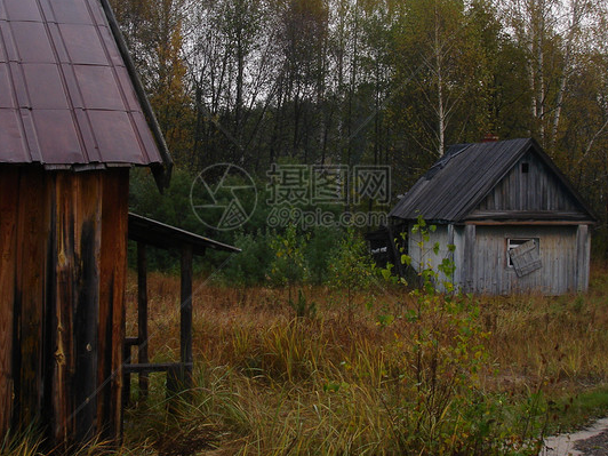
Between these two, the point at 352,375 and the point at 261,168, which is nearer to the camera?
the point at 352,375

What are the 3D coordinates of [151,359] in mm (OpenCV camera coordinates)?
(-1712, 1470, 8937)

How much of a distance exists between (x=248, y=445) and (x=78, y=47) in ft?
11.4

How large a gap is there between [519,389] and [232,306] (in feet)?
20.0

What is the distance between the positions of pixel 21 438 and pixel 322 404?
2.53 meters

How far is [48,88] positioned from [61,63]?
1.19 ft

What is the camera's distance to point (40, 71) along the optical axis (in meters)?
6.12

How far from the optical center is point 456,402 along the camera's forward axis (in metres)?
6.56

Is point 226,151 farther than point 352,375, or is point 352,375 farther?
point 226,151

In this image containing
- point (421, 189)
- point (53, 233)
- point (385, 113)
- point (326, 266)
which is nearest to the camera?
point (53, 233)

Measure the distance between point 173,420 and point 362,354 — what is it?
84.4 inches

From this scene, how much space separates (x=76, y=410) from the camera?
580 centimetres

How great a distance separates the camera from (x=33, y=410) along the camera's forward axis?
5.78 meters

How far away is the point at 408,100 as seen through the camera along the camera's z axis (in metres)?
31.0

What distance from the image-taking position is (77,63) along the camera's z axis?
630 cm

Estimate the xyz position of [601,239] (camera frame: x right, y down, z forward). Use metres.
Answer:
(12.24, 0.46, 32.90)

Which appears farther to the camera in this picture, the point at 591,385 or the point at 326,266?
the point at 326,266

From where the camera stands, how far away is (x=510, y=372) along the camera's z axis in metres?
10.5

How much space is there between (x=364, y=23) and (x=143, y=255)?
85.9ft

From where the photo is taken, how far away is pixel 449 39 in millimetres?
26837

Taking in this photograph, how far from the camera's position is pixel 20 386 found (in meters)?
5.79

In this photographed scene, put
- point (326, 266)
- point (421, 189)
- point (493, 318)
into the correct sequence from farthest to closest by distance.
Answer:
point (421, 189), point (326, 266), point (493, 318)

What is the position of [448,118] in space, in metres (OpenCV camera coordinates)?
(5.26, -4.00, 28.88)
